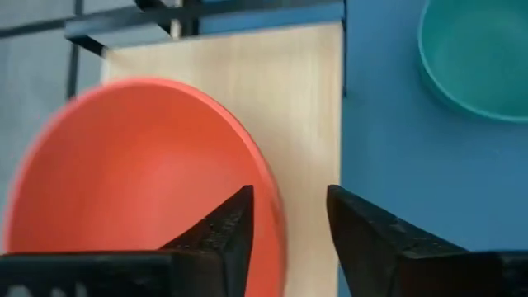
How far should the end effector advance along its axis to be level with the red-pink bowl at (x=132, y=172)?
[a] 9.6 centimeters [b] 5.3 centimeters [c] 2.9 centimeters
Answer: [b]
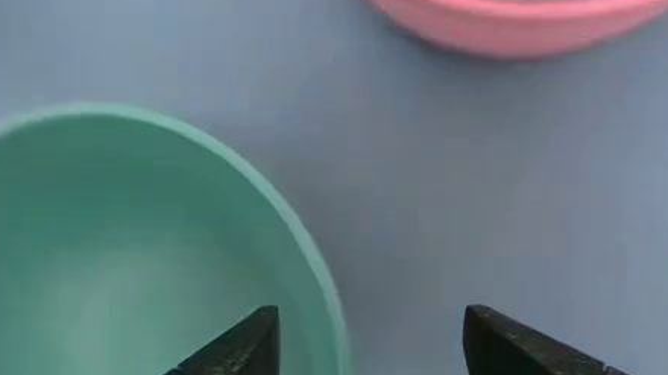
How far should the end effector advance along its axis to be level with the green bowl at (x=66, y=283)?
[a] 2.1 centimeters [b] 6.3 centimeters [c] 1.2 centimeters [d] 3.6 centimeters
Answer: [b]
